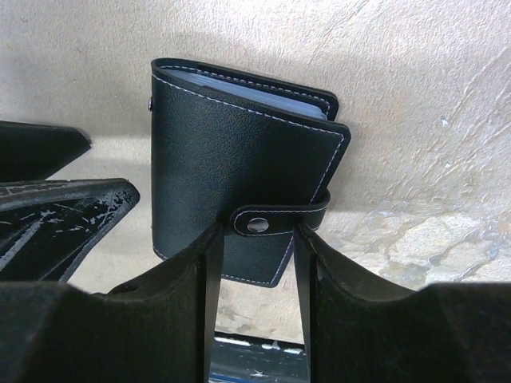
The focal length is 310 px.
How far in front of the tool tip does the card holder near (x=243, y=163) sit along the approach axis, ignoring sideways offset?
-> 0.8 cm
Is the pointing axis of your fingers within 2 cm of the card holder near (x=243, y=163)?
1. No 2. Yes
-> 1
